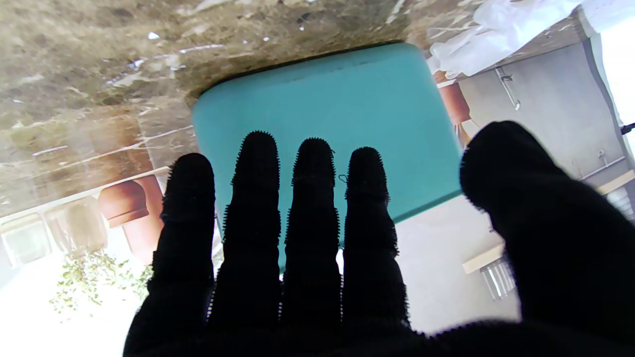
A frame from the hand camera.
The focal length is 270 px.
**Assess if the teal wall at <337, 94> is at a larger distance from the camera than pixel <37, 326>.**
no

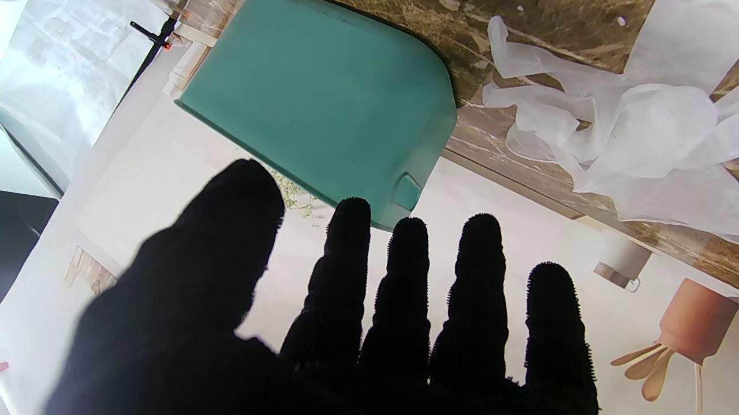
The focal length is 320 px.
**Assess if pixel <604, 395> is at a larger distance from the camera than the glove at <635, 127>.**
yes

